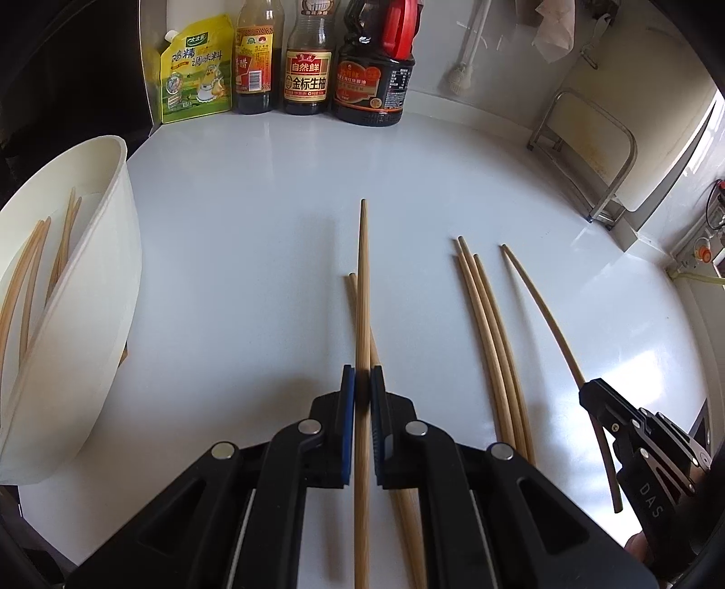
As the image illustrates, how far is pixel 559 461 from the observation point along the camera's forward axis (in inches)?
5.15

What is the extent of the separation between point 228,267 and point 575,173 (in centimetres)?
55.9

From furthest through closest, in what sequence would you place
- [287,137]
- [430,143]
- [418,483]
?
[430,143], [287,137], [418,483]

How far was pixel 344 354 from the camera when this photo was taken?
0.500 ft

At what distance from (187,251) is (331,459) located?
17.7 centimetres

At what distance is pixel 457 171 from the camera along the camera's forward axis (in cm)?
28.4

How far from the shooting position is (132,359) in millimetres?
125

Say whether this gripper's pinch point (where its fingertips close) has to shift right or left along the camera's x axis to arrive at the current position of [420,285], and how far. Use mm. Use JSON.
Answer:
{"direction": "right", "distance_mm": 40}

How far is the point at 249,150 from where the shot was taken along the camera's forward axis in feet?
0.823

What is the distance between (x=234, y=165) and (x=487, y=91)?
0.426 m

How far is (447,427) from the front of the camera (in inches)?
5.44

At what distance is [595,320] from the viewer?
0.203 m

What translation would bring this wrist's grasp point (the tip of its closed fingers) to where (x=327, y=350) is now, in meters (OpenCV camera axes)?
(-0.019, -0.009, 0.022)

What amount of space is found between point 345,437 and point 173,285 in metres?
0.156

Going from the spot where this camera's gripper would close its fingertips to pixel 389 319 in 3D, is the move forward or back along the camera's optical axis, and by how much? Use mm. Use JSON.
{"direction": "forward", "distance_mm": 38}

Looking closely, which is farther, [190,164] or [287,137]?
[287,137]

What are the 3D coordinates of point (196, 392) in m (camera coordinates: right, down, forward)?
(-0.090, 0.048, 0.126)

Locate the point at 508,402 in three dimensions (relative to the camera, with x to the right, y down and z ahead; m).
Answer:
(0.091, 0.061, 0.148)

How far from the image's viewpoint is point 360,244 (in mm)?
171

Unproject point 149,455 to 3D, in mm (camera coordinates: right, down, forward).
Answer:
(-116, 82, 100)

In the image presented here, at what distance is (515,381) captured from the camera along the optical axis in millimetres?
154

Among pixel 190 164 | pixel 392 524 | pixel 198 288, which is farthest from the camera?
pixel 190 164

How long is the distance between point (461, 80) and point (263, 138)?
0.324 m

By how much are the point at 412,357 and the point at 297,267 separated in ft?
0.306

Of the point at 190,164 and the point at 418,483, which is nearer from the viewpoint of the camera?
the point at 418,483

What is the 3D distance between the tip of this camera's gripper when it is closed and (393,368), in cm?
2.8

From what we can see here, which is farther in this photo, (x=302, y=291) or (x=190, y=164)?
(x=190, y=164)
